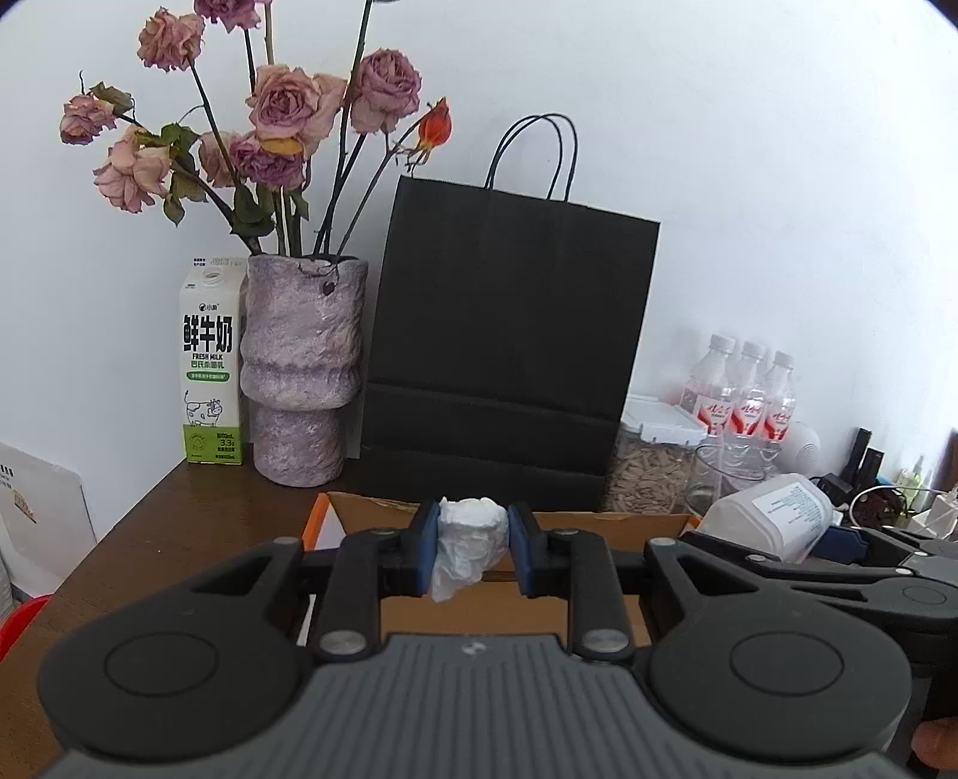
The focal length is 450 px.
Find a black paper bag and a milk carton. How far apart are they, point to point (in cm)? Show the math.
Black paper bag: pixel (510, 309), depth ≈ 40.8 cm
Milk carton: pixel (214, 287), depth ≈ 40.0 cm
Offset across the image ≈ 30.7 cm
Depth offset = 40.8 − 40.0 = 0.8 cm
Straight-line distance = √(offset across the image² + depth offset²) = √(30.7² + 0.8²) = 30.7 cm
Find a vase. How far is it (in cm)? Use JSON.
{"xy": [300, 347], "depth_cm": 39.1}
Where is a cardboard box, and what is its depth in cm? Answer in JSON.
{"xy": [487, 607], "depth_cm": 33.1}
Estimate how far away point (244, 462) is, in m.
0.473
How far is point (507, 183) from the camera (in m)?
0.462
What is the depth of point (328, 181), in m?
0.439
